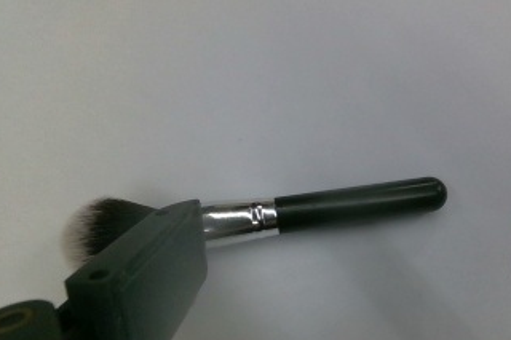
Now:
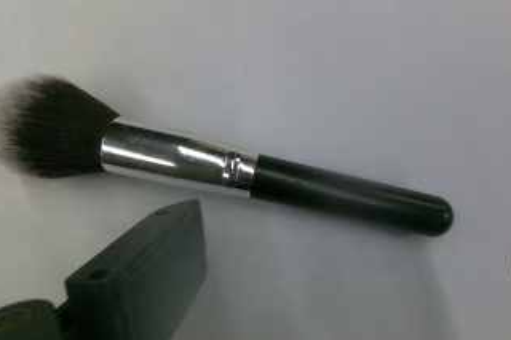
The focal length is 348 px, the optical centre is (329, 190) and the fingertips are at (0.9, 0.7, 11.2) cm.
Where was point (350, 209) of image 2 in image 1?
[360, 213]
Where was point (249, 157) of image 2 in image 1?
[268, 202]
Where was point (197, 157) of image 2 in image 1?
[226, 216]
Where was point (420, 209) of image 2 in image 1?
[416, 192]
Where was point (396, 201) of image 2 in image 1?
[394, 192]
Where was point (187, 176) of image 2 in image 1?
[224, 234]
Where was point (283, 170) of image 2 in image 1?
[297, 201]
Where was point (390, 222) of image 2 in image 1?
[391, 212]
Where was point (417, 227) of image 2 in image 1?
[419, 207]
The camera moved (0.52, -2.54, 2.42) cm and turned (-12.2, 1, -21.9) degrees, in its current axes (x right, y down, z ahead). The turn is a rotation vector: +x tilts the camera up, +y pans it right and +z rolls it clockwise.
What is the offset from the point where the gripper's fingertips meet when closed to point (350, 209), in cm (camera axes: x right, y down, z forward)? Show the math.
Match in image 1: (360, 213)
Lens distortion: small
Without the rotation = (360, 213) rotated by (12.2, -1, 21.9) degrees = (357, 149)
Parallax in y = 149 - 209 = -60 px
Pixels from centre = 149 - 190 = -41 px
Depth = (focal length * move down - pixels from centre * move ahead) / parallax = (348 * (-2.54) - (-41) * 2.42) / (-60) = (-883.92 - (-99.22)) / (-60) = -784.7 / (-60) = 13.1 cm
Right of the camera = (x - centre x) * depth / focal length = (350 - 329) * 13.1 / 348 = 0.8 cm
Down from the camera = (y - centre y) * depth / focal length = (209 - 190) * 13.1 / 348 = 0.7 cm
Offset = (right, down, depth) - fingertips = (0.8, 0.7, 13.1) - (0.9, 0.7, 11.2) = (-0.1, 0.0, 1.9) cm
Is that point where the fingertips would close? no
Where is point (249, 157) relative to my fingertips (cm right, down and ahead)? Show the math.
Match in image 1: (268, 202)
Lens distortion: small
Without the rotation = (268, 202) rotated by (12.2, -1, 21.9) degrees = (275, 103)
Parallax in y = 103 - 157 = -54 px
Pixels from centre = 103 - 190 = -87 px
Depth = (focal length * move down - pixels from centre * move ahead) / parallax = (348 * (-2.54) - (-87) * 2.42) / (-54) = (-883.92 - (-210.54)) / (-54) = -673.38 / (-54) = 12.5 cm
Right of the camera = (x - centre x) * depth / focal length = (249 - 329) * 12.5 / 348 = -2.9 cm
Down from the camera = (y - centre y) * depth / focal length = (157 - 190) * 12.5 / 348 = -1.2 cm
Offset = (right, down, depth) - fingertips = (-2.9, -1.2, 12.5) - (0.9, 0.7, 11.2) = (-3.8, -1.9, 1.3) cm
Is that point where the fingertips would close? no
